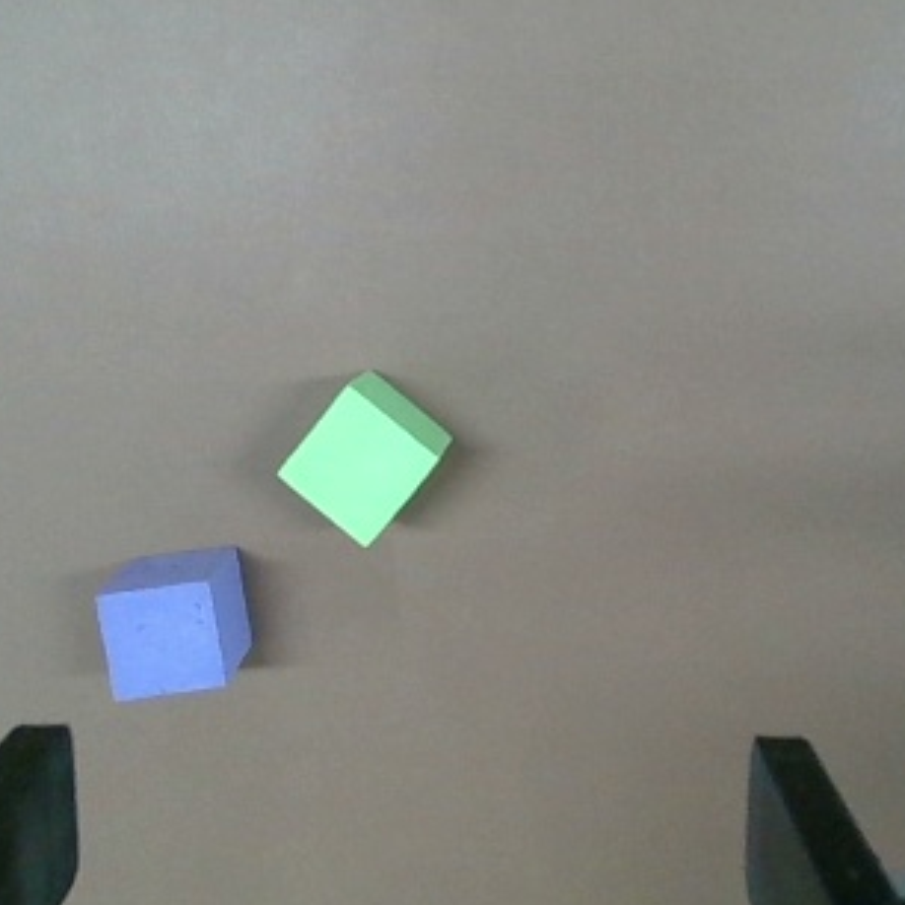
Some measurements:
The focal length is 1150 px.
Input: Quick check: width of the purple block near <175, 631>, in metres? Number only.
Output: 0.078
